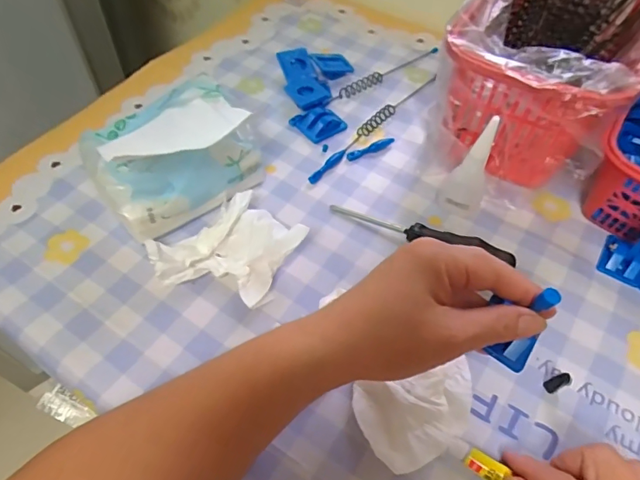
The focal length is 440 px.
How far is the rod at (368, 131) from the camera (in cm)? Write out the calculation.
Endpoints: (310, 183), (436, 74)
Physical size ≈ 17.8 cm
Size in pixels = sqrt((436 - 310)^2 + (183 - 74)^2) = 167 px
Distance = focal length * physical size / size in pixels = 440 * 17.8 / 167 = 46.9 cm
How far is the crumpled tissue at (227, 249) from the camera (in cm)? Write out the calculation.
Endpoints: (146, 240), (252, 308)
Physical size ≈ 10.2 cm
Size in pixels = sqrt((252 - 146)^2 + (308 - 240)^2) = 126 px
Distance = focal length * physical size / size in pixels = 440 * 10.2 / 126 = 35.6 cm
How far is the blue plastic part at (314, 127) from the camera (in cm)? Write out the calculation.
Endpoints: (288, 121), (347, 127)
Physical size ≈ 6.2 cm
Size in pixels = sqrt((347 - 288)^2 + (127 - 121)^2) = 59 px
Distance = focal length * physical size / size in pixels = 440 * 6.2 / 59 = 46.2 cm
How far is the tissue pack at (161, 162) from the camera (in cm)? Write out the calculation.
Endpoints: (97, 190), (250, 113)
Physical size ≈ 14.7 cm
Size in pixels = sqrt((250 - 97)^2 + (190 - 113)^2) = 171 px
Distance = focal length * physical size / size in pixels = 440 * 14.7 / 171 = 37.8 cm
